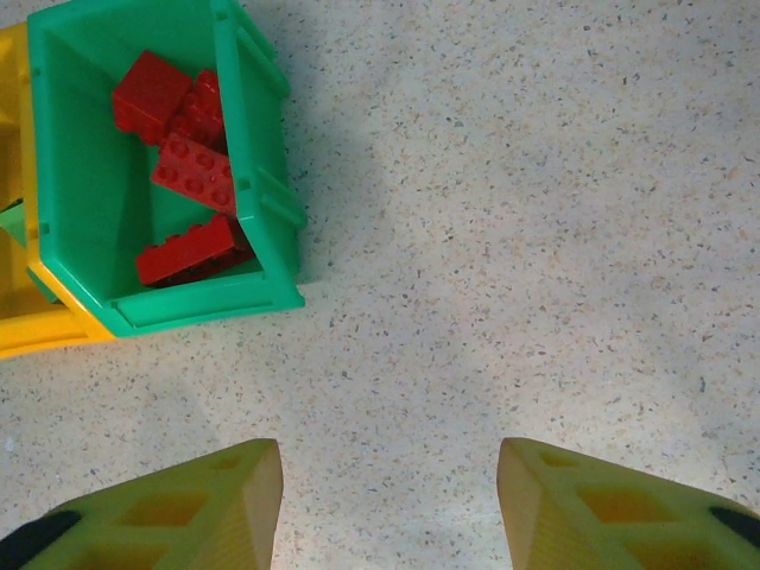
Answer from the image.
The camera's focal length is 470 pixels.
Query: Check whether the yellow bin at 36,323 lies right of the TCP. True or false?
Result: False.
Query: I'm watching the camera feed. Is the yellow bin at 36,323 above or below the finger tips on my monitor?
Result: Above.
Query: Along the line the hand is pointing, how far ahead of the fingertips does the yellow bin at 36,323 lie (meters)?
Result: 0.171 meters.
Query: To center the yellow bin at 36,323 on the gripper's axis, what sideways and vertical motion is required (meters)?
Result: Left: 0.211 meters; down: 0.069 meters.
